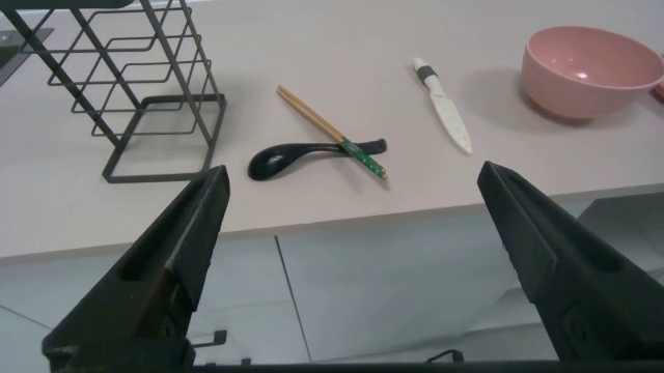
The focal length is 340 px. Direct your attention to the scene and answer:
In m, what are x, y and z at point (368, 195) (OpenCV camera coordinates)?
(0.039, 0.006, 0.365)

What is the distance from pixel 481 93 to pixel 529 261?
46.3 centimetres

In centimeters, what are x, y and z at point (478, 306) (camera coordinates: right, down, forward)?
(30.3, 24.2, 69.8)

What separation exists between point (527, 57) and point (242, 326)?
613 millimetres

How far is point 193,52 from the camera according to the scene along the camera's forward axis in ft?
1.91

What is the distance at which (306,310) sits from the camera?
0.58 meters

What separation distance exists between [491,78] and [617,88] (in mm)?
186

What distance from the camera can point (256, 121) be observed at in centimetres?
45.0

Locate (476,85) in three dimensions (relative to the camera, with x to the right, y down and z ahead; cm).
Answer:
(21.8, -15.7, 51.0)

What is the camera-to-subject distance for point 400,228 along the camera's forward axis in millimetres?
397

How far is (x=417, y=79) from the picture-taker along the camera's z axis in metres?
0.52

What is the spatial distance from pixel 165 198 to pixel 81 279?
16.2cm

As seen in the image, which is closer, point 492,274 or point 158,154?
point 158,154

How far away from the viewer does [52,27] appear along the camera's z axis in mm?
644

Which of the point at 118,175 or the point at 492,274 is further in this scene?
the point at 492,274

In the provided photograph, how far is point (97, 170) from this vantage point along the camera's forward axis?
397 mm

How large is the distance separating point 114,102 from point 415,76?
1.464 feet

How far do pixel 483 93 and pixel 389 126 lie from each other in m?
0.17

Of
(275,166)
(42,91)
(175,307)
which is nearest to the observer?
(175,307)

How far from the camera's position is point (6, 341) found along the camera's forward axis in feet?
1.74

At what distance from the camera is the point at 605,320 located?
0.07 meters

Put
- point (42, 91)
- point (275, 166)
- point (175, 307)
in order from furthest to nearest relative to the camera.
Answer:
point (42, 91)
point (275, 166)
point (175, 307)
